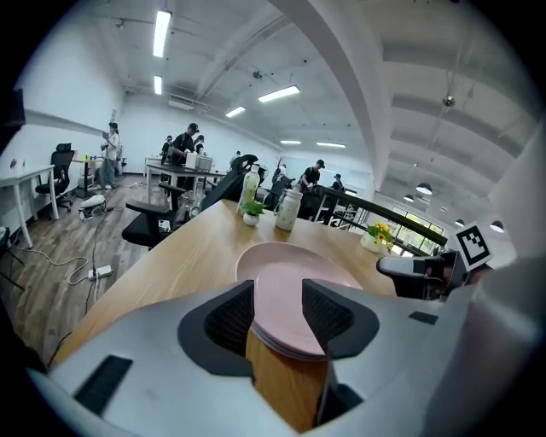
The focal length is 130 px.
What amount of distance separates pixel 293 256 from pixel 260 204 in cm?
24.5

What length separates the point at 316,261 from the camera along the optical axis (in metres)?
0.304

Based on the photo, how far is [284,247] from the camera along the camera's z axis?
0.302 m

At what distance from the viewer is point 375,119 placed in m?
1.459

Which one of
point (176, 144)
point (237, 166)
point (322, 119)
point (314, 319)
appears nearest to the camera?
point (314, 319)

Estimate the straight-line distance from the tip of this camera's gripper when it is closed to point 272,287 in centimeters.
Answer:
13.8

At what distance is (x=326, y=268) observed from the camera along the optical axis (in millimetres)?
289

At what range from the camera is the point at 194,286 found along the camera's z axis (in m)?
0.175

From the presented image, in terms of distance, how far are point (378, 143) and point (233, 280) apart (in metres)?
3.367

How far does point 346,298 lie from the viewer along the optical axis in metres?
0.066

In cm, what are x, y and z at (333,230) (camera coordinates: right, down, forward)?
(35.7, 7.9, 75.7)

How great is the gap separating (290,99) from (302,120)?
4.535 feet

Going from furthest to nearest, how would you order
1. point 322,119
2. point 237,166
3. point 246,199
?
point 322,119
point 237,166
point 246,199

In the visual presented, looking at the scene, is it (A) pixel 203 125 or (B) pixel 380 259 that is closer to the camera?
(B) pixel 380 259

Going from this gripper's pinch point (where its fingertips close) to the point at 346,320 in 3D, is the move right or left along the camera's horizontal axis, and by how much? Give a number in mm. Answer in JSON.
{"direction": "right", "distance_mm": 32}

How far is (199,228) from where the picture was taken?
343 millimetres

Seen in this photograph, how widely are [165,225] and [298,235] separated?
90.5 centimetres

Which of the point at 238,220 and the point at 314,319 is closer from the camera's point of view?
the point at 314,319

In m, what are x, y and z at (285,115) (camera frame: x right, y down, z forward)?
(0.392, -4.060, 4.340)

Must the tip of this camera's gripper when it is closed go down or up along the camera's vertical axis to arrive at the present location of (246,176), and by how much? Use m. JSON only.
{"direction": "up", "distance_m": 0.216}

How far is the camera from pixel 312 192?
65.17 inches

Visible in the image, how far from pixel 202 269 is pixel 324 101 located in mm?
4747

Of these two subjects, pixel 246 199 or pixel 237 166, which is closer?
pixel 246 199

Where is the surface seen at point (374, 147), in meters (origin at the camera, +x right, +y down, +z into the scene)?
(1.950, -1.390, 1.990)

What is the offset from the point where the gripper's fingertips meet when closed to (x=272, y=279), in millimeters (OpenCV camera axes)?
(-14, 70, 131)

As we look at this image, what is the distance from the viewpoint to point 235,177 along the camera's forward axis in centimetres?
77.0

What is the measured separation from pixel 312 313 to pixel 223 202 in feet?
2.090
